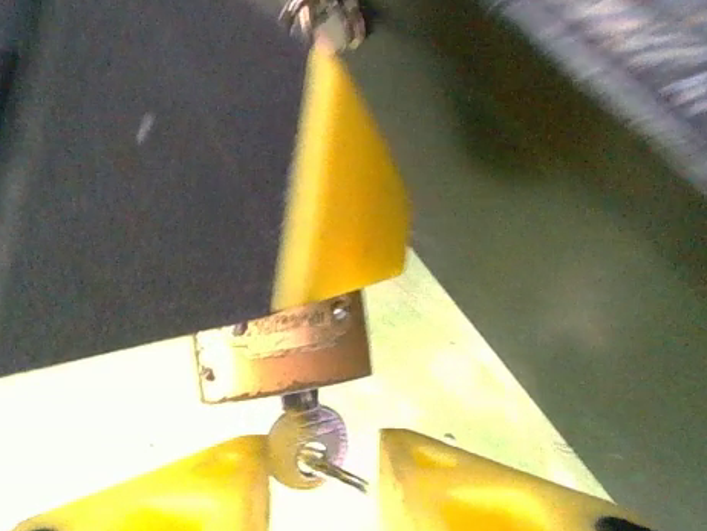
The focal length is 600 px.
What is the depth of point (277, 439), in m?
0.095
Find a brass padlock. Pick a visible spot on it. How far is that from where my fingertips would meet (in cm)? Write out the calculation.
Where the fingertips would meet: at (324, 460), depth ≈ 9.3 cm
Brass padlock: at (282, 346), depth ≈ 9.3 cm
Forward = object depth − fingertip depth = 9.3 − 9.3 = 0.0 cm
Right of the fingertips ≈ -0.7 cm
Down from the fingertips ≈ -1.8 cm
Total distance = √(forward² + right² + down²) = √(0.0² + (-0.7)² + (-1.8)²) = 1.9 cm
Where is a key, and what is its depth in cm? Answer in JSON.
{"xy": [306, 438], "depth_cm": 9.7}
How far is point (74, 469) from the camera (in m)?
0.152
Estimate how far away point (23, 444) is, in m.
0.157
